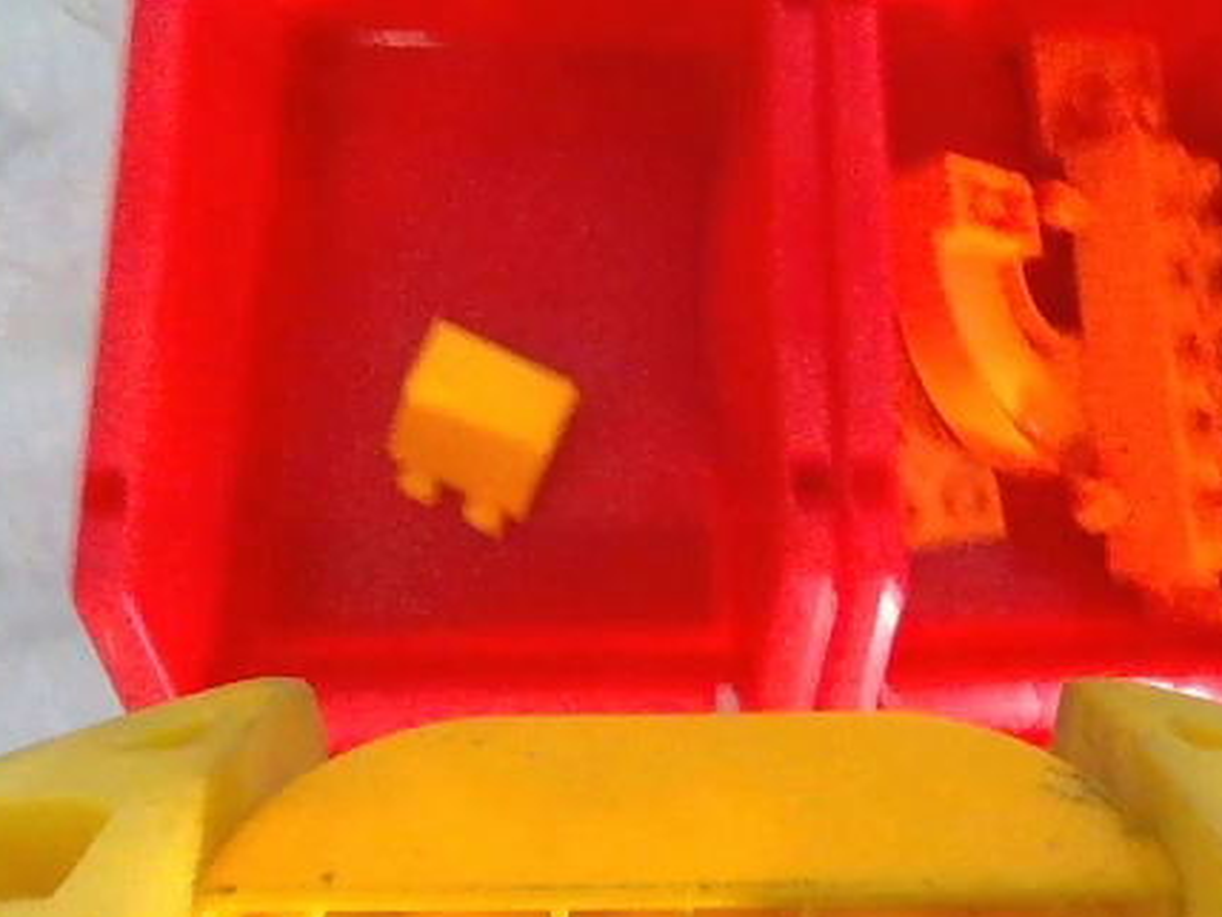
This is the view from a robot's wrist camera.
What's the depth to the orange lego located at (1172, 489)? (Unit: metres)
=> Approximately 0.228 metres.
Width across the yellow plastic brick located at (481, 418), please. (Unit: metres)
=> Approximately 0.032 metres.
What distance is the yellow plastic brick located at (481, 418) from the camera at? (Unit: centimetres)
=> Approximately 22.5 centimetres.
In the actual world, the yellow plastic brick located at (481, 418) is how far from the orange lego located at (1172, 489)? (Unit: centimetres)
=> Approximately 14.1 centimetres.
